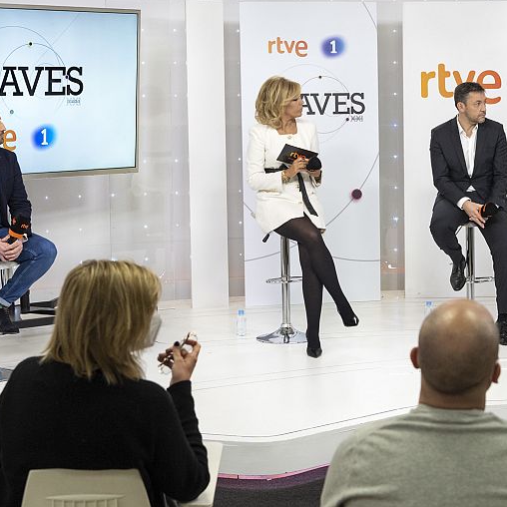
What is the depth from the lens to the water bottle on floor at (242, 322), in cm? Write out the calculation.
Opposite edges: (241, 308), (242, 336)
Physical size parallel to the image plane ≈ 16.5 cm
Size in the image = √((242 - 241)² + (336 - 308)²) = 28 px
Focal length ≈ 1020 px
Distance from the camera = focal length × physical size / size in the image = 1020 × 16.5 / 28 = 601.1 cm
